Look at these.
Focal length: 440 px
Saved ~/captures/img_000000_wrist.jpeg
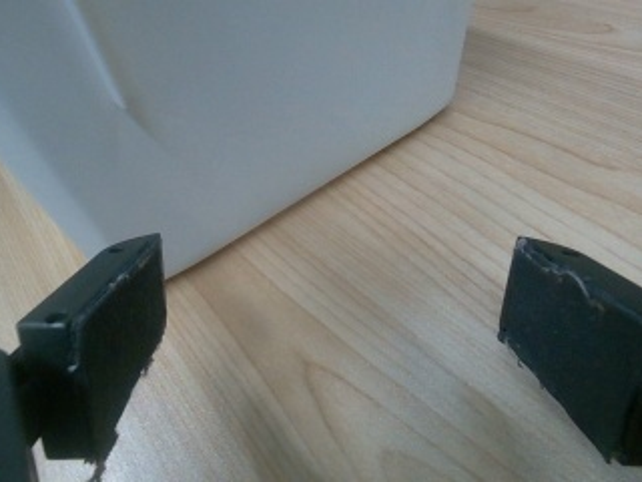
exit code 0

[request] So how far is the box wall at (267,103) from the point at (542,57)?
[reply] 15.8cm
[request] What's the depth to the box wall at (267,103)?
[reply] 12.1cm
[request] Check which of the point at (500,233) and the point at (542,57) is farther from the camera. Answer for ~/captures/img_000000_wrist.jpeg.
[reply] the point at (542,57)
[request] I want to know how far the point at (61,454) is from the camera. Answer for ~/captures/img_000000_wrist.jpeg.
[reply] 6.4cm
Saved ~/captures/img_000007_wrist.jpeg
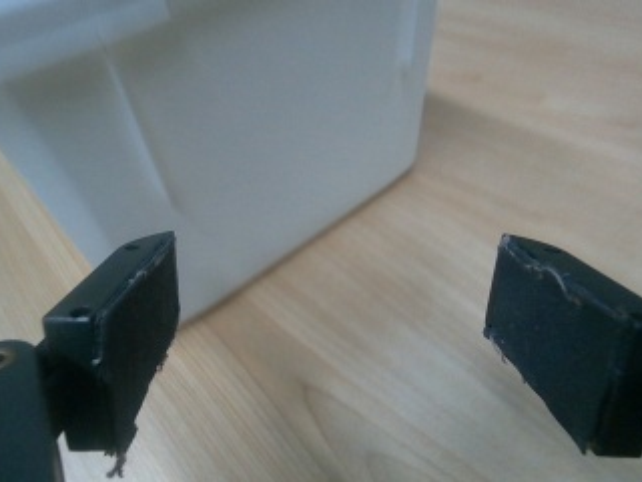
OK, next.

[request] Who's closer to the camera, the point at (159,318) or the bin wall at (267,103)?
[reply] the point at (159,318)
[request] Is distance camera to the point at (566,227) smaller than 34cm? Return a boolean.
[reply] true
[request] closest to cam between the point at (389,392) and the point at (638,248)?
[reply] the point at (389,392)
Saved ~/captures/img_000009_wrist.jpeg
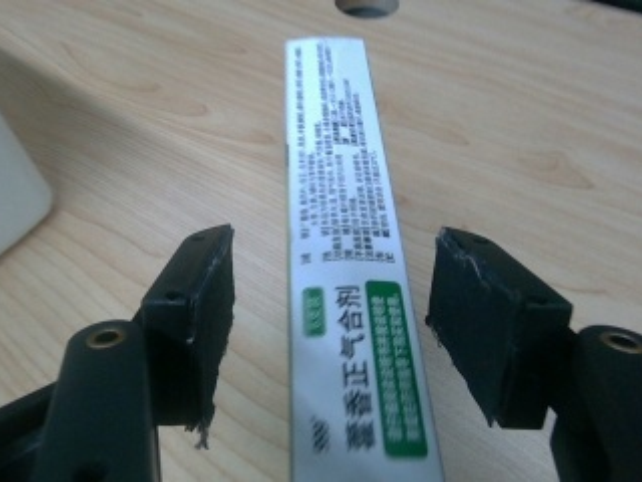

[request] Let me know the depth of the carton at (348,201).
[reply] 13.3cm
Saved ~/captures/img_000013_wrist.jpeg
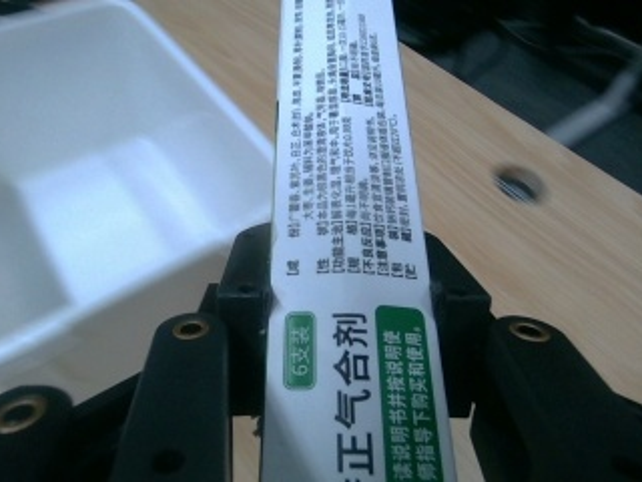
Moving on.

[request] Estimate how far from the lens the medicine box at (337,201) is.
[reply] 8.7cm
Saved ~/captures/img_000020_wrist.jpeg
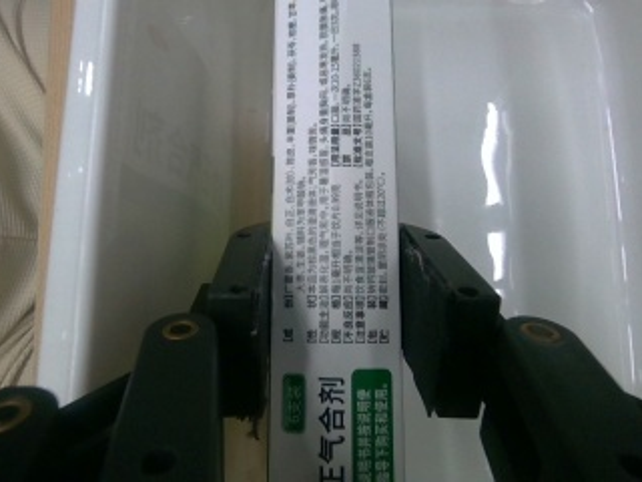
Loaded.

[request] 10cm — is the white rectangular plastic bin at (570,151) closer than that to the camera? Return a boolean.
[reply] false
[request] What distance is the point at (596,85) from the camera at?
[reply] 20.2cm
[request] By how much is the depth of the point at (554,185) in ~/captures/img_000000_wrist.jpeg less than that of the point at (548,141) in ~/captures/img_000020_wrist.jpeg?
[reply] 3.9cm
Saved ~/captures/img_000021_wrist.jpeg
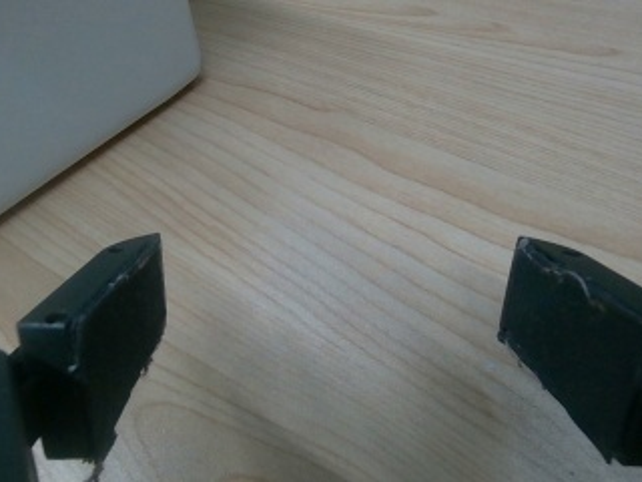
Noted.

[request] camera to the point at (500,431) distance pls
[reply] 10.7cm
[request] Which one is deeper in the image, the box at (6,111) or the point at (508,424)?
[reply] the box at (6,111)
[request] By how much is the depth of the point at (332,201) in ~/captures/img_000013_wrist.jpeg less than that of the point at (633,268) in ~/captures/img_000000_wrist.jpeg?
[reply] 4.9cm
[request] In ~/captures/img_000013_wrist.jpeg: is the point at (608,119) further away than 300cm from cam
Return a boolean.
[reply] false
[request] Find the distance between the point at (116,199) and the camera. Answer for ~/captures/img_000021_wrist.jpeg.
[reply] 15.9cm
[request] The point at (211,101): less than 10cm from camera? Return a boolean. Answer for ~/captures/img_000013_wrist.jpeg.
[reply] false
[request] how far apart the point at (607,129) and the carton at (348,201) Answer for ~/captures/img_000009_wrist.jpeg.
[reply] 21.6cm
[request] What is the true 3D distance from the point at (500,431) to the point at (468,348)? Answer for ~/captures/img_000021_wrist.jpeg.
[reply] 2.1cm
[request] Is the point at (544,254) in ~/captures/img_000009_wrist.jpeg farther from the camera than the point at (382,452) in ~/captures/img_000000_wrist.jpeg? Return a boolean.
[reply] true
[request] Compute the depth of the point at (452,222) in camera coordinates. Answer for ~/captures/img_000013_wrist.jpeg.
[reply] 39.1cm
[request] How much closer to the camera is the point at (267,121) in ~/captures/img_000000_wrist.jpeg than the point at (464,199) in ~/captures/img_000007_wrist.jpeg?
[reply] 8.9cm
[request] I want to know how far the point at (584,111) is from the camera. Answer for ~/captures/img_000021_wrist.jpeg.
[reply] 17.5cm
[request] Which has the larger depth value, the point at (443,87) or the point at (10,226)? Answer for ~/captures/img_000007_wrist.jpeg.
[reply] the point at (443,87)
